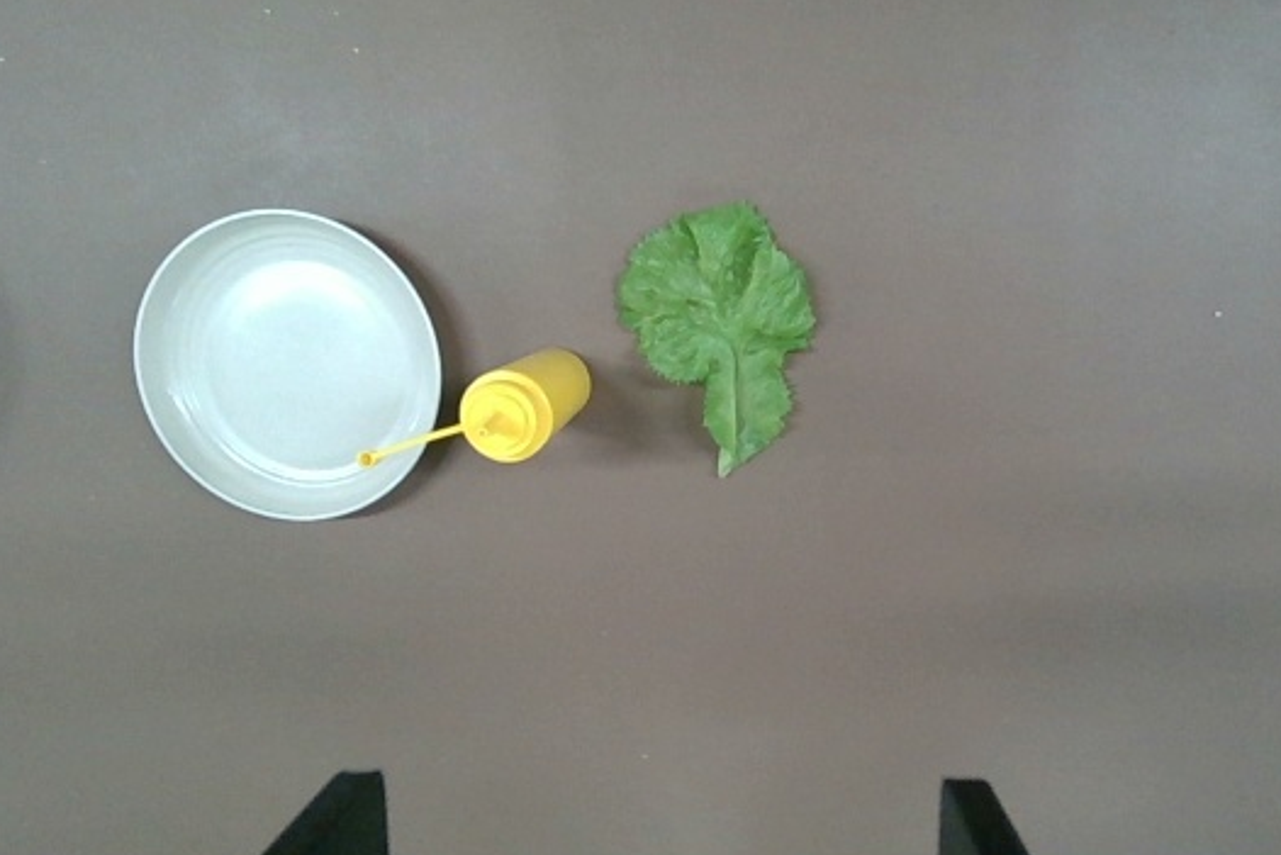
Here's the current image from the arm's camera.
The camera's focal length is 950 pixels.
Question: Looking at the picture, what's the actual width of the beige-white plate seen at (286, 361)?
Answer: roughly 19.8 centimetres

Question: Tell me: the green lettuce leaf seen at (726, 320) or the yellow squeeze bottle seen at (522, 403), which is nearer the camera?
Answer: The yellow squeeze bottle sits closer.

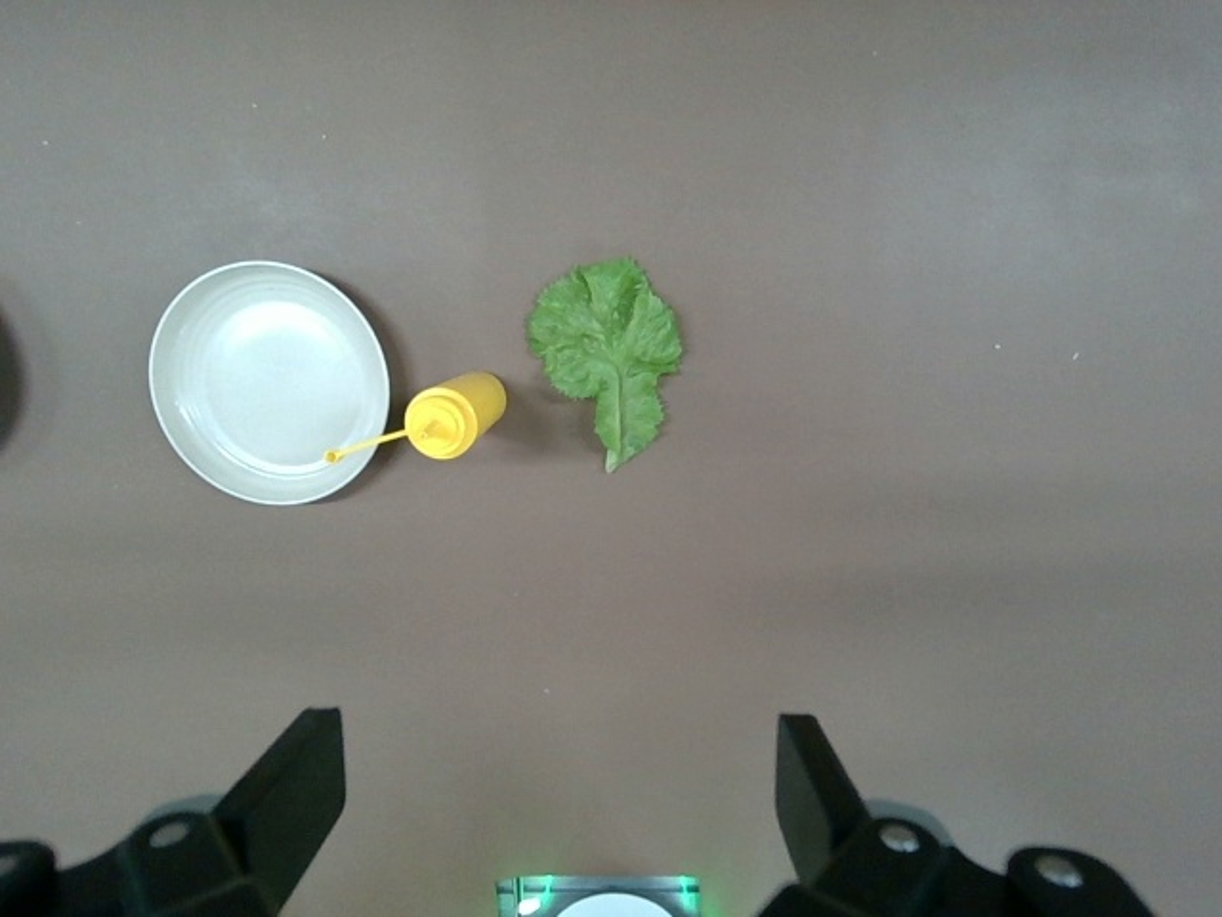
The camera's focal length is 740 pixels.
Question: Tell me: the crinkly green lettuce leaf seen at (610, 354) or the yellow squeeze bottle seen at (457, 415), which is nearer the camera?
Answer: The yellow squeeze bottle sits closer.

